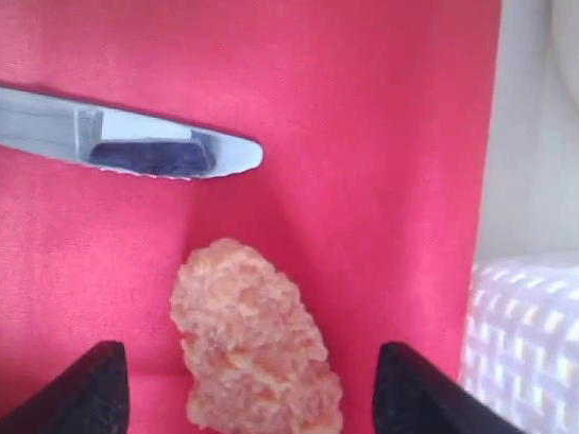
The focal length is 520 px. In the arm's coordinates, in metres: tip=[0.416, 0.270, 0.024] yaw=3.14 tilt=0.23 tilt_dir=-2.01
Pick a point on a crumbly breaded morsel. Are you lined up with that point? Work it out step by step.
Crumbly breaded morsel: pixel (253, 354)
Spot straight below the gripper: (249, 357)
Offset right in the picture ≈ 0.001 m
Offset up in the picture ≈ 0.000 m
Picture right, in the arm's axes = (cos(yaw), sin(yaw)) = (cos(3.14), sin(3.14)) = (-1.000, 0.002)
Picture up, in the arm's axes = (-sin(yaw), cos(yaw)) = (-0.002, -1.000)
Move = offset right * picture right + offset up * picture up = 0.001 * (-1.000, 0.002) + 0.000 * (-0.002, -1.000) = (-0.001, 0.000) m
New position = tip + move = (0.416, 0.270) + (-0.001, 0.000) = (0.415, 0.270) m
Distance to move = sqrt((-0.001)^2 + 0.000^2) = 0.001 m
Lined up (within 0.02 m)? 0.001 < 0.02, so yes
